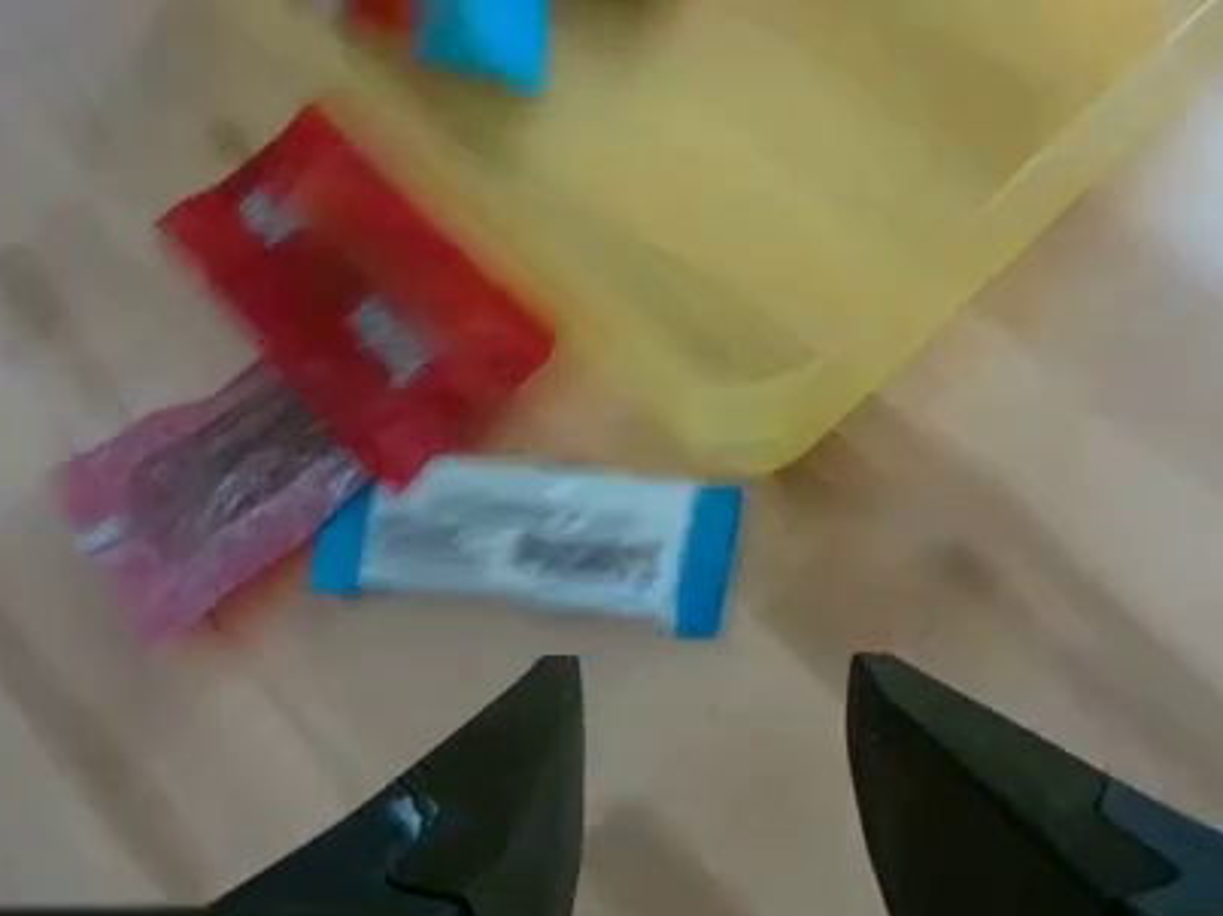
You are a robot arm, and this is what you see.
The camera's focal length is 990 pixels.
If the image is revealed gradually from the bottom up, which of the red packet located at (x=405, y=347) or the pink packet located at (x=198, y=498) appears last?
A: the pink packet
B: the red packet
B: the red packet
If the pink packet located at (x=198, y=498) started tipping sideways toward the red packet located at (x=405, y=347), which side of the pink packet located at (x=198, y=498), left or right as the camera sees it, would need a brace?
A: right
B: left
A: right
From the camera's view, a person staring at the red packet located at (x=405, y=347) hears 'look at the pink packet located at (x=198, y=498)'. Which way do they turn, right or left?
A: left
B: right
A: left
